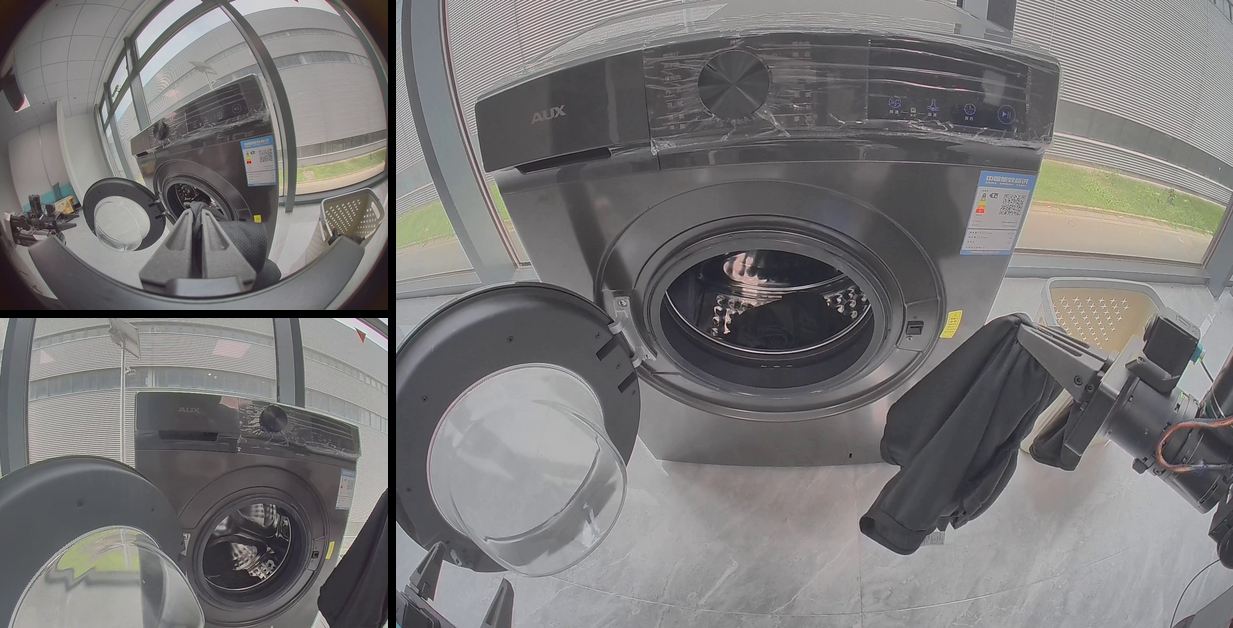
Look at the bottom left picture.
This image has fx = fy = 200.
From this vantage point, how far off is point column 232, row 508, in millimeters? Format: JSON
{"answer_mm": 461}
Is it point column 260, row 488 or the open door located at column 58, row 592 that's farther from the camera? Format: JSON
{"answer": "point column 260, row 488"}
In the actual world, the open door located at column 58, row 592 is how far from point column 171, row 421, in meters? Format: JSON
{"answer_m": 0.358}
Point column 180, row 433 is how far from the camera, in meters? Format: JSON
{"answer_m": 0.430}
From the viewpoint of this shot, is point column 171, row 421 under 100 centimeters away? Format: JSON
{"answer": true}
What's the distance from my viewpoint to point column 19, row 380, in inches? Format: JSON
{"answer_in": 34.5}
